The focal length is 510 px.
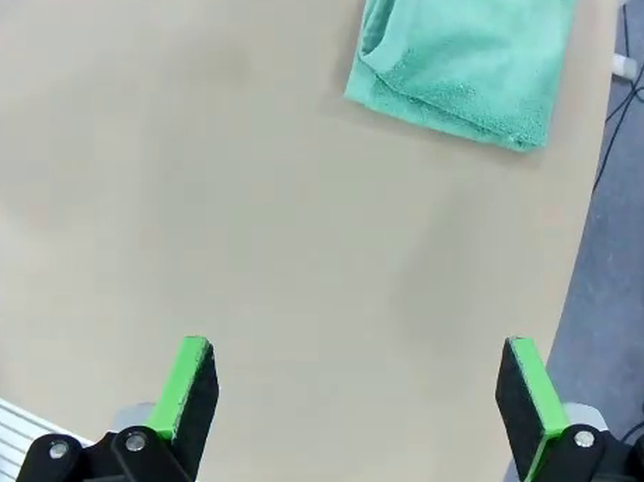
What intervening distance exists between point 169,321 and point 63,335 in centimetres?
11.5

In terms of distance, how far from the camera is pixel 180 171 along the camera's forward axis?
1.381 ft

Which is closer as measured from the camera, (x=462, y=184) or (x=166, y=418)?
(x=166, y=418)

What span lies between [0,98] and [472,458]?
571 millimetres

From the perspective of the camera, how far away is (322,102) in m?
0.409

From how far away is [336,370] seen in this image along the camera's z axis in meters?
0.422

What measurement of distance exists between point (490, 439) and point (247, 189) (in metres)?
0.306

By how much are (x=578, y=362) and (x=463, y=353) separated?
1.079 metres

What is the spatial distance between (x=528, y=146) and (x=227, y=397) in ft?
1.091

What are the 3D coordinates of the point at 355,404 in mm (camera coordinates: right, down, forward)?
(28, 141, 423)

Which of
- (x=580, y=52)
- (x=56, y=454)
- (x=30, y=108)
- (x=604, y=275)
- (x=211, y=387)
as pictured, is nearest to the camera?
(x=56, y=454)

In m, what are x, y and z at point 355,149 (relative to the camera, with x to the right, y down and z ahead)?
(0.027, -0.075, 0.410)

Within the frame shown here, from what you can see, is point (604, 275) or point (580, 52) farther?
point (604, 275)

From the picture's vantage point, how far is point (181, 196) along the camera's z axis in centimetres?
42.2

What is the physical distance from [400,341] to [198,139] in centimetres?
24.0

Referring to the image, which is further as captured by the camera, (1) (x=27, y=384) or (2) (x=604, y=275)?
(2) (x=604, y=275)

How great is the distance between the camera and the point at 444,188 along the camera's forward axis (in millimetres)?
407

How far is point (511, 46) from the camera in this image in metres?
0.370

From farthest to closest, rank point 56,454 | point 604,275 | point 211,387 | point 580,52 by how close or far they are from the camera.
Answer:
point 604,275 > point 580,52 > point 211,387 > point 56,454

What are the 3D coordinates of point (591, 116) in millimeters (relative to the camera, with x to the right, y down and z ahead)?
(236, -107, 394)

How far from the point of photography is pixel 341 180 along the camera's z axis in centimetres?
41.2

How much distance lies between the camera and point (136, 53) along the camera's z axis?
16.43 inches

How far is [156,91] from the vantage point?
0.418 meters
